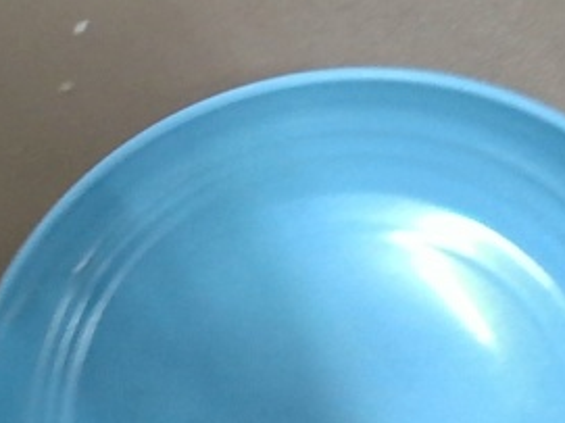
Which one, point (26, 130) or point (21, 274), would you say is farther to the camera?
point (26, 130)

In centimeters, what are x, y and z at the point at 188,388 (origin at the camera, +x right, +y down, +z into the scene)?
(-2.5, 4.6, 21.0)

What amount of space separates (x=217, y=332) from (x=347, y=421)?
4.2 cm

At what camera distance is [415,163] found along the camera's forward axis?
0.20 m

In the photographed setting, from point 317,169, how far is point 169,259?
0.04 m

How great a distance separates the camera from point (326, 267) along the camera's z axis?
20.8cm

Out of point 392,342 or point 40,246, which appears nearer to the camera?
point 40,246

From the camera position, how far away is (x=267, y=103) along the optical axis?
0.19 meters

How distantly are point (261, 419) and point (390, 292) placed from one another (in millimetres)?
48

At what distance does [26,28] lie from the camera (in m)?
0.21

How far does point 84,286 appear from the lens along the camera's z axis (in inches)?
7.83

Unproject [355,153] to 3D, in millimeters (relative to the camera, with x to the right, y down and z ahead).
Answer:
(18, -14, 199)

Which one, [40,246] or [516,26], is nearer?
[40,246]

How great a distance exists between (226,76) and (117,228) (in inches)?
1.94

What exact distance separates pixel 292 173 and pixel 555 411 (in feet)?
0.31

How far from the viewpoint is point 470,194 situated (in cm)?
20.3

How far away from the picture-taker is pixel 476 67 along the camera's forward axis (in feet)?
0.69

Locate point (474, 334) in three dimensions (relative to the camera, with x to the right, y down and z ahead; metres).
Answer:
(0.050, 0.032, 0.210)

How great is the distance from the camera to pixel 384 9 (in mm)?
211

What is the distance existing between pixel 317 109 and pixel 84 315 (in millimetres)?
77

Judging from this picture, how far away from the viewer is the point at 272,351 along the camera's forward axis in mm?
210
